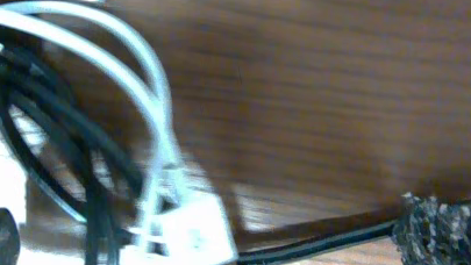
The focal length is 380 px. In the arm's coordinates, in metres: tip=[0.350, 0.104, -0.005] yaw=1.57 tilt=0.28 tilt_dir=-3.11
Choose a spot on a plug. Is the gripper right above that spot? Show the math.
Plug: pixel (195, 230)
Spot straight below the gripper: (196, 241)
Gap right in the picture ≈ 0.000 m
Gap up in the picture ≈ 0.003 m
Picture right, in the arm's axes = (cos(yaw), sin(yaw)) = (cos(1.57), sin(1.57)) = (0.001, 1.000)
Picture up, in the arm's axes = (-sin(yaw), cos(yaw)) = (-1.000, 0.001)
Move = gap right * picture right + gap up * picture up = 0.000 * (0.001, 1.000) + 0.003 * (-1.000, 0.001) = (-0.003, 0.000) m
New position = tip + move = (0.350, 0.104) + (-0.003, 0.000) = (0.347, 0.104) m
Length of the move = sqrt((-0.003)^2 + 0.000^2) = 0.003 m
Lined up (within 0.02 m)? 0.003 < 0.02, so yes
